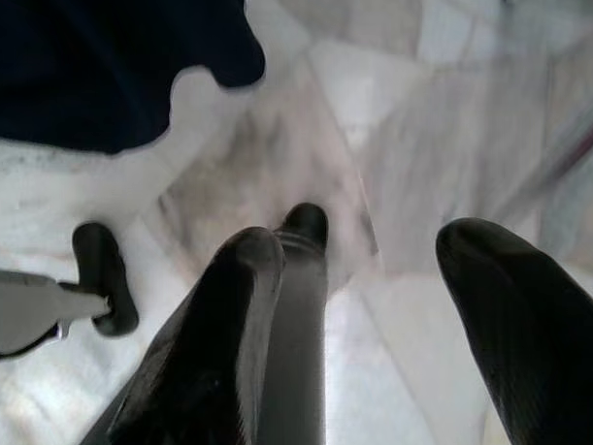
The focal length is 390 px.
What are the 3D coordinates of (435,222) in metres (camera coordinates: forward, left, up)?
(0.628, -0.224, 0.000)

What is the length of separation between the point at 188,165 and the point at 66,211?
226 mm

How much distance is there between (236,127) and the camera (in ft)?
2.075

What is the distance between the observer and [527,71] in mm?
609

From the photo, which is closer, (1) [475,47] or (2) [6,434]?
(1) [475,47]

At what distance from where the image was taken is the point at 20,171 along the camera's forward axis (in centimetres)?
65.7

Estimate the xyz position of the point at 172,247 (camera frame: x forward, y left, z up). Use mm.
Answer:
(654, 208, -42)

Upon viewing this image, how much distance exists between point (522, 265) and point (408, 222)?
1.887ft

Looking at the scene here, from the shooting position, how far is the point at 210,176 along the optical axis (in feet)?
2.102

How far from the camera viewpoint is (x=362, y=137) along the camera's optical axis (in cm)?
62.6

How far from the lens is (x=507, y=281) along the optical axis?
69mm

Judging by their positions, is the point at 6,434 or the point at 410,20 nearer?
the point at 410,20

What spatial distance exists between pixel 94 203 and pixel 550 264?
2.294ft

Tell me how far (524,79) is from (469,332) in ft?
2.181

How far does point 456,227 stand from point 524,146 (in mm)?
621

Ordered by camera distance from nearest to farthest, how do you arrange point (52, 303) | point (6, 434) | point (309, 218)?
point (52, 303) < point (309, 218) < point (6, 434)

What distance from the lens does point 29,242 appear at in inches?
26.39

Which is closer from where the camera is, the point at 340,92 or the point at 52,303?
the point at 52,303

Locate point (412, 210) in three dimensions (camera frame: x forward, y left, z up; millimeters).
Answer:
(629, -188, 19)

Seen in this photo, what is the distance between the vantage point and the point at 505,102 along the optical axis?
0.614 metres

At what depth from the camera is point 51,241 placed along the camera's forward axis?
66.7 centimetres

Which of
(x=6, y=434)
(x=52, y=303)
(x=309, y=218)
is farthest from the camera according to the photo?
(x=6, y=434)

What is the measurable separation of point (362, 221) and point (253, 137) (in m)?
0.223
